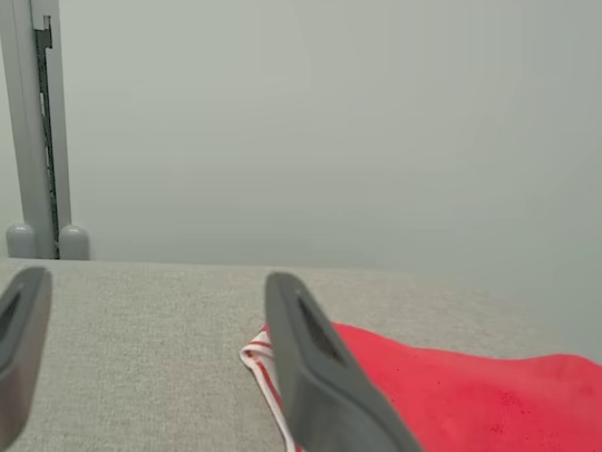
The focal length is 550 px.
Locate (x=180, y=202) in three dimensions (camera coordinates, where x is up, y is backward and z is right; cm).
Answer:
(3.1, -67.0, -15.1)

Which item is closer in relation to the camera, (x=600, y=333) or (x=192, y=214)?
(x=192, y=214)

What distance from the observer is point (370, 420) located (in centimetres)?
7.5

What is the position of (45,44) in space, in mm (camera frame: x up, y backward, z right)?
(203, -558, -277)

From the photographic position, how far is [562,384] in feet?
1.040

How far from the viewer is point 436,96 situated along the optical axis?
660mm

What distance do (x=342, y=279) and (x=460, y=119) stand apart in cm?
31.9

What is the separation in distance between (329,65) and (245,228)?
0.712 ft

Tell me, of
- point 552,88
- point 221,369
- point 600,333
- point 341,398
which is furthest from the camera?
point 600,333

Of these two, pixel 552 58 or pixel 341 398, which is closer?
pixel 341 398

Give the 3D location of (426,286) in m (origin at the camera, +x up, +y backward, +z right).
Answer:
(-0.047, -0.455, 0.094)

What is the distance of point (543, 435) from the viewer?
26.7 cm

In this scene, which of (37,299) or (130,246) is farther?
(130,246)

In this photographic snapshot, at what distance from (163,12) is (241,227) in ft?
0.890

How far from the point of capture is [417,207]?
0.726m

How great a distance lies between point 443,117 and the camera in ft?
2.213

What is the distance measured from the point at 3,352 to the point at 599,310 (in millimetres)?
897

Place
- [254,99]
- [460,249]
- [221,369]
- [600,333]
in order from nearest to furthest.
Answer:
[221,369] < [254,99] < [460,249] < [600,333]

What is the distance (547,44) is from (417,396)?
50.7cm

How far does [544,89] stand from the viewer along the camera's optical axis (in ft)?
2.222

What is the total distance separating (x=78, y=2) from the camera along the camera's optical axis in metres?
0.542

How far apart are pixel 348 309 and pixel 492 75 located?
1.250 feet

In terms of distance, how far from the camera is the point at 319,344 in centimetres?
9.1
